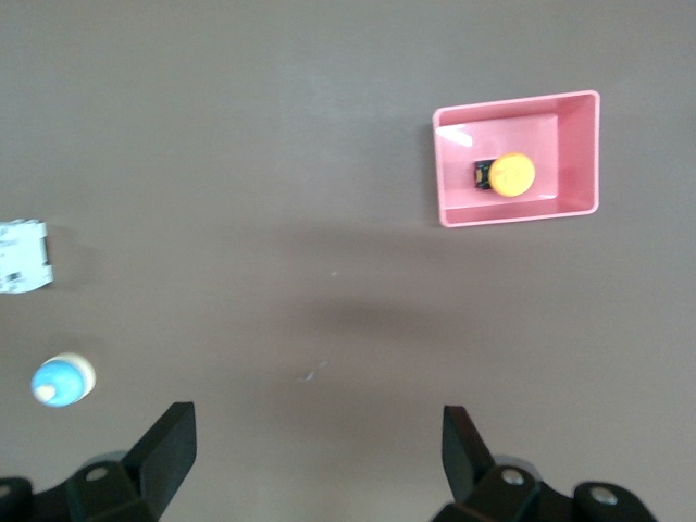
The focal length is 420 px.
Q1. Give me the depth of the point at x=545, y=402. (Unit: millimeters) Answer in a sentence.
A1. In this image, the depth of the point at x=545, y=402 is roughly 509mm.

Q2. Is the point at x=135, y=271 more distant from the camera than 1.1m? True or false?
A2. False.

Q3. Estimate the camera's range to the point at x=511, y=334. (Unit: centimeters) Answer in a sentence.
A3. From the lens, the point at x=511, y=334 is about 49.3cm away.

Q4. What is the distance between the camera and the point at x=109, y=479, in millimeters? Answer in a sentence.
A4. The point at x=109, y=479 appears at a camera distance of 104mm.

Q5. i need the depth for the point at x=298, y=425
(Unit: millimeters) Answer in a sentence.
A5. The distance between the lens and the point at x=298, y=425 is 538mm.

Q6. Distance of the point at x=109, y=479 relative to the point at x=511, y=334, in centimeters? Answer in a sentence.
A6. In the real scene, the point at x=511, y=334 and the point at x=109, y=479 are separated by 46.3cm, point to point.

